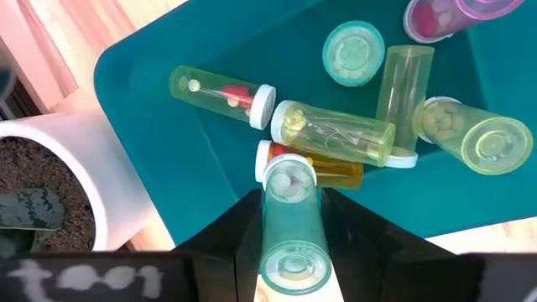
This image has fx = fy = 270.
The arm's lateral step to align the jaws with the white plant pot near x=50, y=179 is 5.1 inches to the left.
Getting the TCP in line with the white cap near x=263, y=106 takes 0.6 inches to the left and 1.1 inches up.
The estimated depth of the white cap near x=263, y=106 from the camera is 6.0 inches.
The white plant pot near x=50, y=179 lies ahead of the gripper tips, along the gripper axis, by 1.4 inches.
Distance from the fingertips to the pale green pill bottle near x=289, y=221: 0.9 inches.
